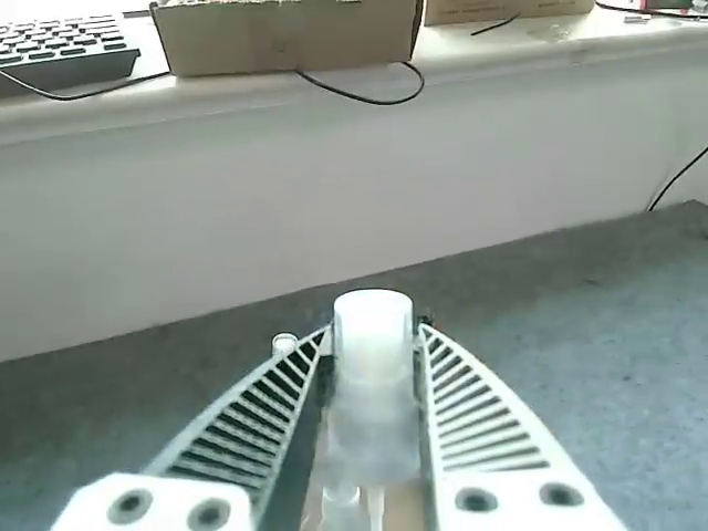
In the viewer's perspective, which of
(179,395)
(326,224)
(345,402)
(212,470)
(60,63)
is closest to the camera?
(212,470)

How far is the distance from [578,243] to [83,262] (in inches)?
22.41

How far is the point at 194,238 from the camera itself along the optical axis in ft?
1.599

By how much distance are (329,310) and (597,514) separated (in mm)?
495

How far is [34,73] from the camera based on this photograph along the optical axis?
339mm

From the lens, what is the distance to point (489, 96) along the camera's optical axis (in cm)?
49.6

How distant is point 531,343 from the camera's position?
52.7 centimetres

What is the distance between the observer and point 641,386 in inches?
19.20

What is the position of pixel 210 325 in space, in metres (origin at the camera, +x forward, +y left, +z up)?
(0.544, 0.155, -0.066)

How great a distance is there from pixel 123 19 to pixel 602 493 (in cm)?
57.3

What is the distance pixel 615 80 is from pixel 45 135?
1.777 feet

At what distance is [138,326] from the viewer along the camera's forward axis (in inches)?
21.05

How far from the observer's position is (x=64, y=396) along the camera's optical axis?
47.9 centimetres

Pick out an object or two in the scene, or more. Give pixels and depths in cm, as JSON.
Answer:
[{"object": "white wall", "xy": [333, 188], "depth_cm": 50.5}]

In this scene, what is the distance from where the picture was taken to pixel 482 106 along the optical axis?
1.644 feet

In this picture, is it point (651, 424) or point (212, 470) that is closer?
point (212, 470)

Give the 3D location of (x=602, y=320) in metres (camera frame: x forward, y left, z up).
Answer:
(0.550, -0.273, -0.060)

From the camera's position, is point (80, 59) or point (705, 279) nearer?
point (80, 59)
